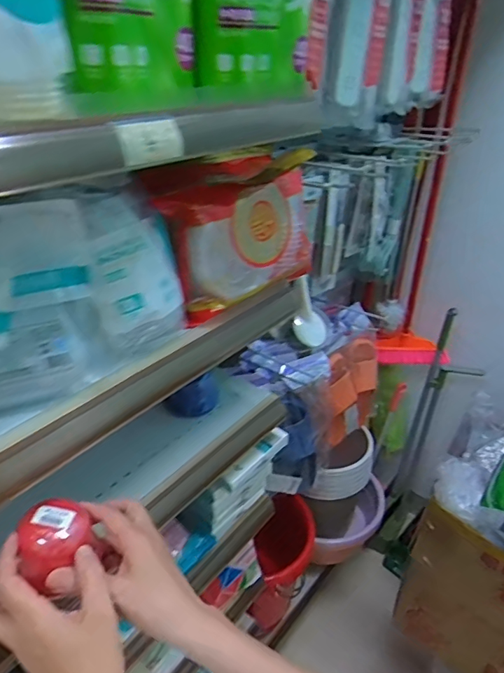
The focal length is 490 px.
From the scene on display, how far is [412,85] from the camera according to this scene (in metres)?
1.029

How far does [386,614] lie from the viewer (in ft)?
5.574

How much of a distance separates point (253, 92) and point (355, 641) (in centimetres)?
185.4

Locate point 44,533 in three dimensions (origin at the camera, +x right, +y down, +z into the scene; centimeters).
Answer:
(-18.1, 17.2, 42.7)

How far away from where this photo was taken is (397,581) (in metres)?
1.779

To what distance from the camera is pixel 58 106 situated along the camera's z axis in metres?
0.353

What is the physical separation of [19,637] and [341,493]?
1.163 m

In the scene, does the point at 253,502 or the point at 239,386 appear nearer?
the point at 239,386

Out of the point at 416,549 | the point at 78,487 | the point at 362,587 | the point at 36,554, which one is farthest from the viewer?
the point at 362,587

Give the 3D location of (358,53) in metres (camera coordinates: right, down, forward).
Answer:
(0.161, -0.425, 0.738)

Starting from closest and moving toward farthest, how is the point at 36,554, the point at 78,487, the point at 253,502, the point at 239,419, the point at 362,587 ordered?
the point at 36,554, the point at 78,487, the point at 239,419, the point at 253,502, the point at 362,587

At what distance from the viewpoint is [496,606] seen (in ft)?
3.324

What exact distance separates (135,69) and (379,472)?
185.9cm

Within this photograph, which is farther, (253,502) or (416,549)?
(416,549)

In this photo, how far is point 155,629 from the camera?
1.322 ft

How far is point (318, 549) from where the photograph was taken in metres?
1.505

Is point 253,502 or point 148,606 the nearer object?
point 148,606

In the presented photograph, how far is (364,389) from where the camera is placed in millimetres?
1291

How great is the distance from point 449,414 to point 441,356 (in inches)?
8.64

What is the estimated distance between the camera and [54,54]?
33.2cm

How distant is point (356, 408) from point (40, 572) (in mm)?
1003

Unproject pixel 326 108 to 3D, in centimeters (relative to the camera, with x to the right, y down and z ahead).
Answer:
(12.0, -36.6, 78.8)

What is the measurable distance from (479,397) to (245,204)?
3.296 ft
